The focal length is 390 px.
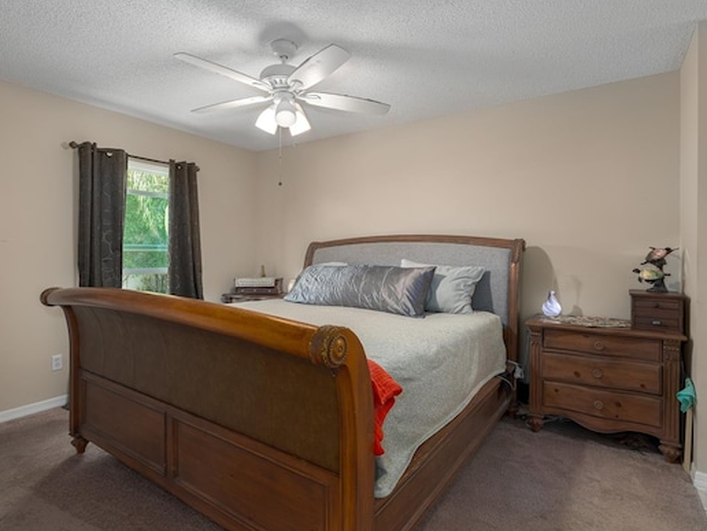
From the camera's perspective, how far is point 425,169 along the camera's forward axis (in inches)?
145

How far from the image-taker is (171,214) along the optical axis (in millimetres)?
3846

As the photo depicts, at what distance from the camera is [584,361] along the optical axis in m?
2.60

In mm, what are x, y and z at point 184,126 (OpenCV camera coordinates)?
(-1711, -1400, 3904)

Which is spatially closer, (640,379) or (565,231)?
(640,379)

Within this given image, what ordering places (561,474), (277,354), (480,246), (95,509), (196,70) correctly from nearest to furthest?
(277,354), (95,509), (561,474), (196,70), (480,246)

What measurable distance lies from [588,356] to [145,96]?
12.4 feet

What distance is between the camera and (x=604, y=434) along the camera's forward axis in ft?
8.77

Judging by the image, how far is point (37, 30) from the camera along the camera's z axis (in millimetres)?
2158

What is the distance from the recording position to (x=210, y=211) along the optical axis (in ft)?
14.1

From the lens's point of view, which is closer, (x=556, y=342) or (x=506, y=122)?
(x=556, y=342)

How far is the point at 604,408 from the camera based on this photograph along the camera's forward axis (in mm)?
2543

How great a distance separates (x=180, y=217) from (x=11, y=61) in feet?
5.63

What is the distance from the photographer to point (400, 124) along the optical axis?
381cm

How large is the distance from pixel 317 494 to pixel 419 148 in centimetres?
312

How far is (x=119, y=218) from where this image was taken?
3.38 m

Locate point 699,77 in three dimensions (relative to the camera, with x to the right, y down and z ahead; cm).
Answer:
(187, -102, 216)

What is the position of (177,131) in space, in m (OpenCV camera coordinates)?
(-1.81, -1.38, 3.97)

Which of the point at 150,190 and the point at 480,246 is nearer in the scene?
the point at 480,246

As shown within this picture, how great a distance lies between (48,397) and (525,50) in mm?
4270

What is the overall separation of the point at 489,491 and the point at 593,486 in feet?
1.88

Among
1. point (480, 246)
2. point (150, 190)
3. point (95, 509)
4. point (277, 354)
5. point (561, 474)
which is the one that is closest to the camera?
point (277, 354)

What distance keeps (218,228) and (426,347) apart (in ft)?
10.6
